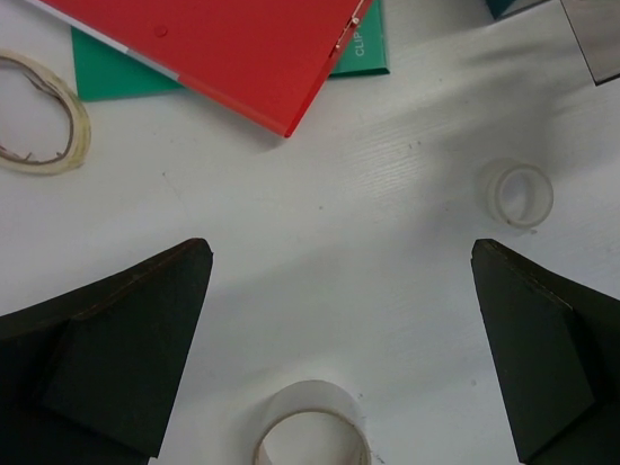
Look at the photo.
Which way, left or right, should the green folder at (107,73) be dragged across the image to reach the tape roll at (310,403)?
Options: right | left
right
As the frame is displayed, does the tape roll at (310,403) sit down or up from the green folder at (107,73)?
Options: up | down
down
